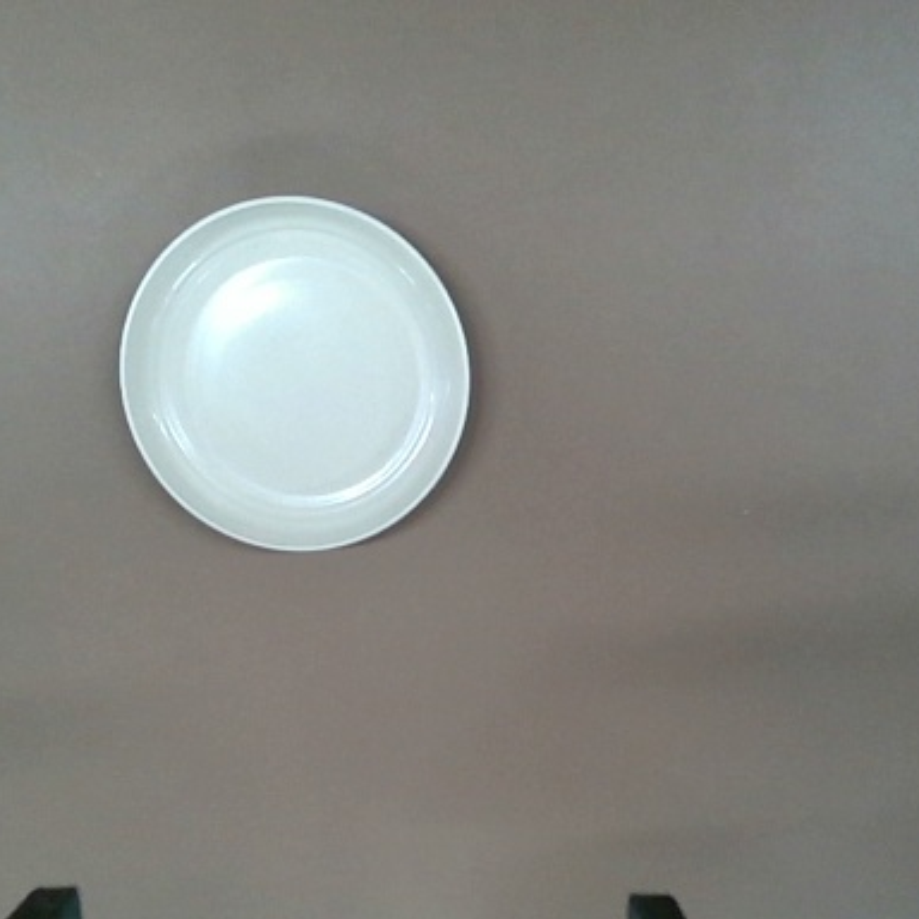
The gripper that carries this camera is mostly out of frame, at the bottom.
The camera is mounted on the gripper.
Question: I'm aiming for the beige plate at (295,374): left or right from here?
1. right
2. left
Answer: 2

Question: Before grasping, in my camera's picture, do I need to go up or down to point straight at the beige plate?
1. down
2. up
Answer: 2

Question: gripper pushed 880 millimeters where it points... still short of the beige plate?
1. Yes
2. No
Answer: 2

